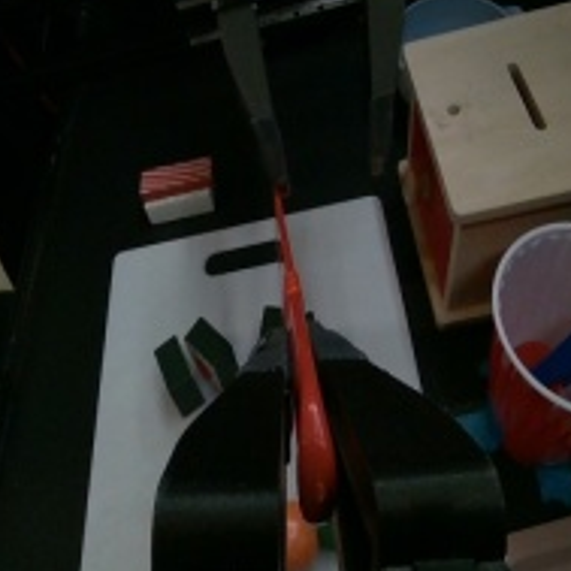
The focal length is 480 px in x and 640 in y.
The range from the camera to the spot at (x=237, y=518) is 7 centimetres.
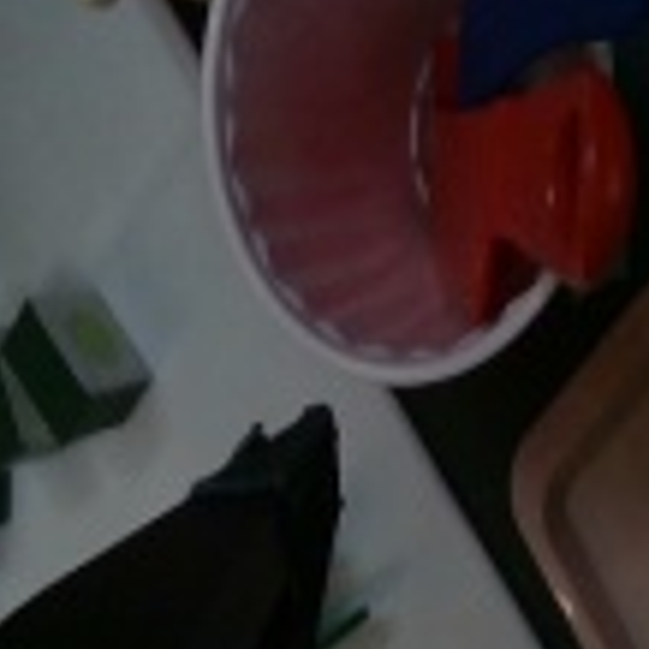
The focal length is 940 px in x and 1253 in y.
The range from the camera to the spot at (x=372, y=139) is 29 centimetres.
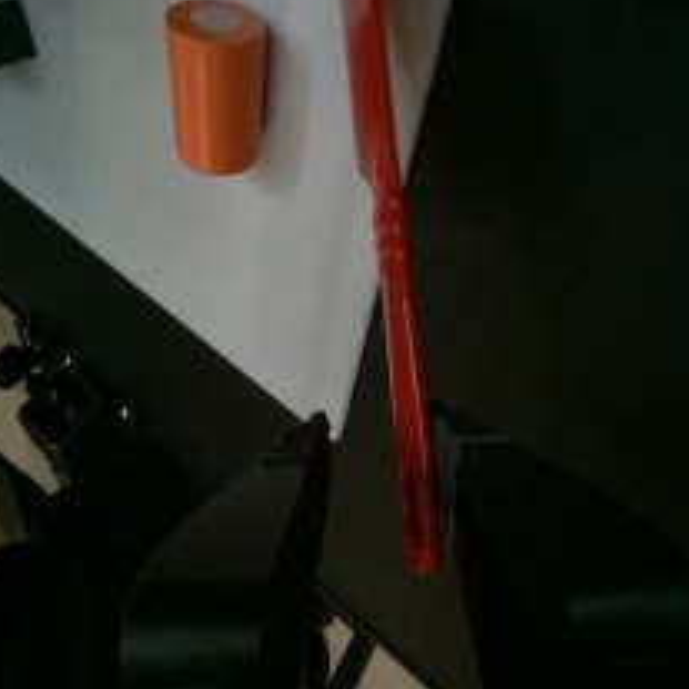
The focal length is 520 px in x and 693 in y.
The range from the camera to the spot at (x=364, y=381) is 24 centimetres.
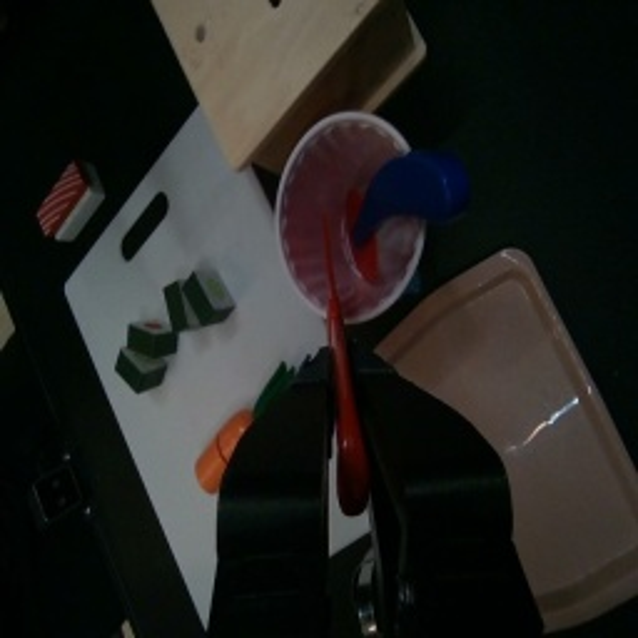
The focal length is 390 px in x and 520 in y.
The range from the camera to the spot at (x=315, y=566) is 7 centimetres.
